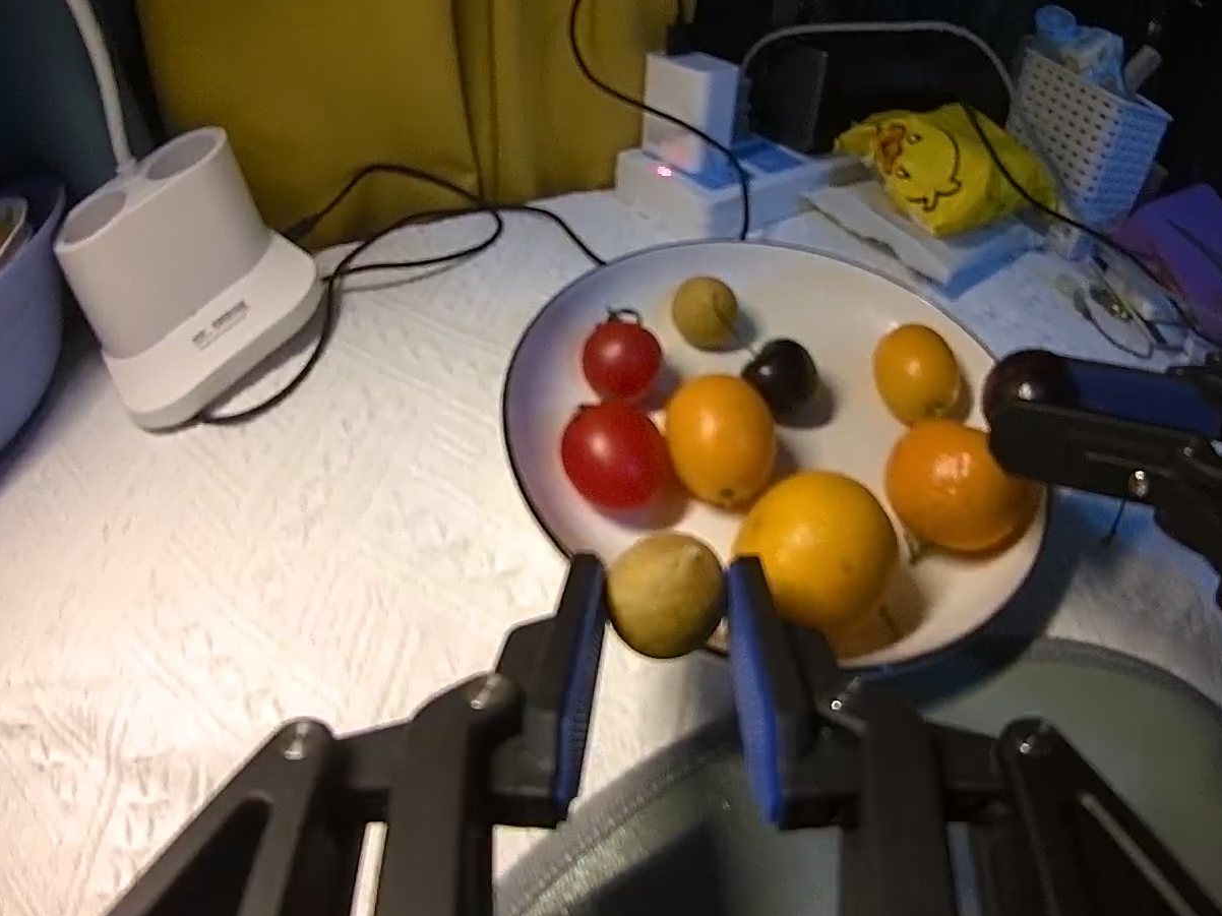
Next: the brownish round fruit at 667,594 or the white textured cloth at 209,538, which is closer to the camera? The brownish round fruit.
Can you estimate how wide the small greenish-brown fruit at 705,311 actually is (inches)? 1.0 in.
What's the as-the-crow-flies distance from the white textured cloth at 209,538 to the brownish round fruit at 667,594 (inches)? 6.1 in.
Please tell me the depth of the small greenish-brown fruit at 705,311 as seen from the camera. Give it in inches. 8.7 in.
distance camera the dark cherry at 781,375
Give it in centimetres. 19.8 cm.
